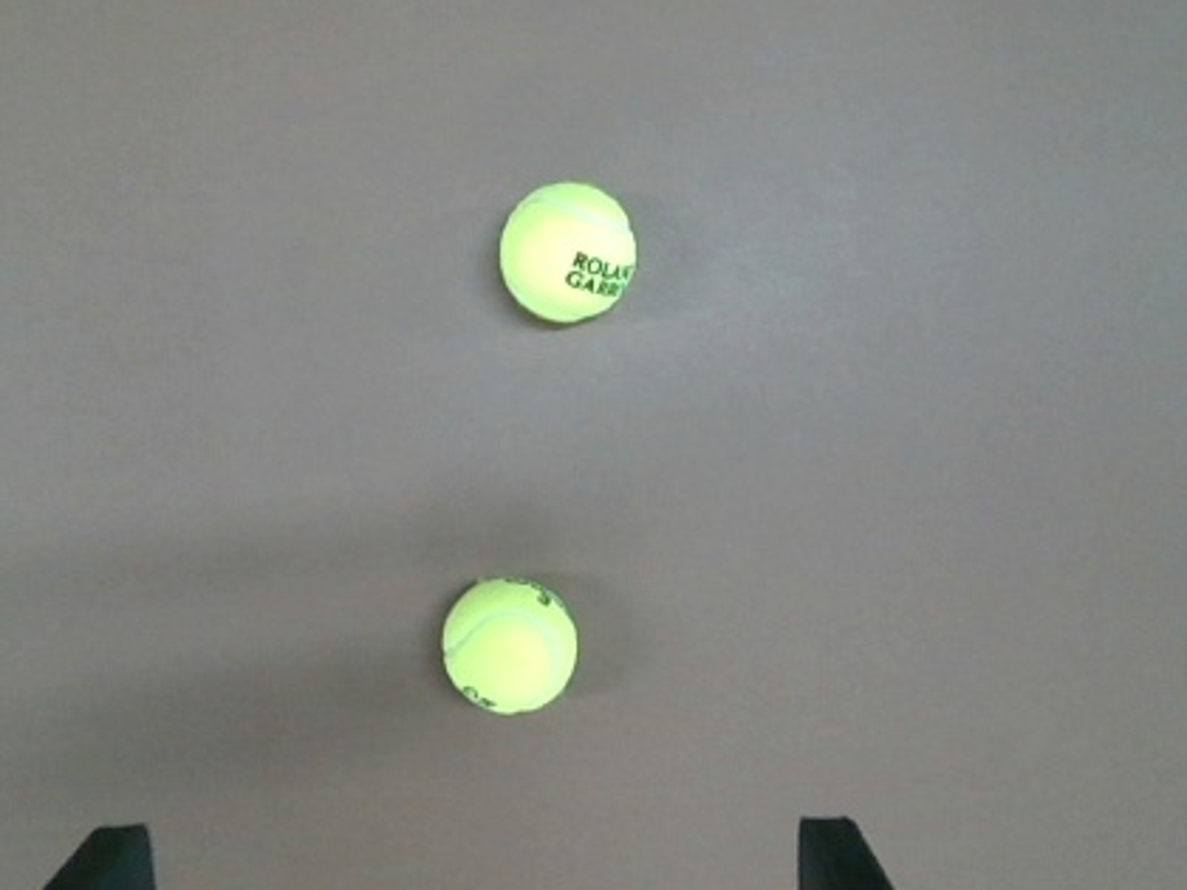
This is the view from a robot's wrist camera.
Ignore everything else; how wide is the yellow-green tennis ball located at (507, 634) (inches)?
2.5
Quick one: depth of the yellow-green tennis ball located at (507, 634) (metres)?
0.532
